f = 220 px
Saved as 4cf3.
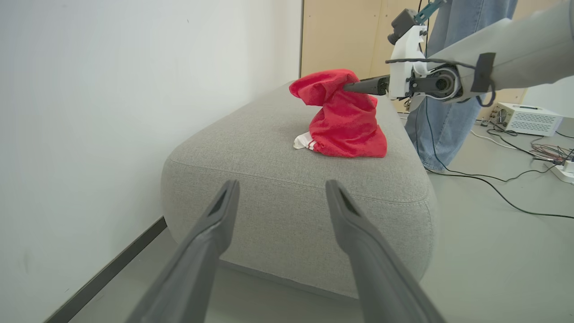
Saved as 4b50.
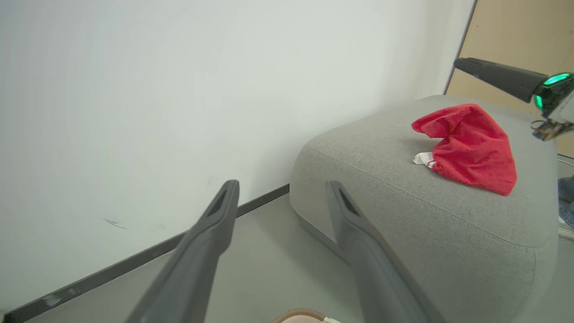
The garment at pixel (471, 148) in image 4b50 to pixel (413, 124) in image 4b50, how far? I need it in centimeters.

~14.8cm

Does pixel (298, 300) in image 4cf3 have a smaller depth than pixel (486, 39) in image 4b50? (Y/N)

Y

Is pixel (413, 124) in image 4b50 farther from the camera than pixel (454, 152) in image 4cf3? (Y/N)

N

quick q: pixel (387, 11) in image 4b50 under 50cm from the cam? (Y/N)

N

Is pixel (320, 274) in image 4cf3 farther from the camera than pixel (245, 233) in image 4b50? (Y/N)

N

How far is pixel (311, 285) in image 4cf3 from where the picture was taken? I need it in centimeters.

~47.0cm

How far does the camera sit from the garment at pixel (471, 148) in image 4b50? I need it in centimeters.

~41.7cm

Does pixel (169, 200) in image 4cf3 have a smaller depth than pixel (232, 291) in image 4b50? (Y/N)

Y

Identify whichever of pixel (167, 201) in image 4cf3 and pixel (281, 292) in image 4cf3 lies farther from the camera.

pixel (281, 292) in image 4cf3

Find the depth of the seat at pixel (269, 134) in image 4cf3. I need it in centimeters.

~49.3cm

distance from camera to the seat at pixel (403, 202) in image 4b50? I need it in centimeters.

~44.9cm

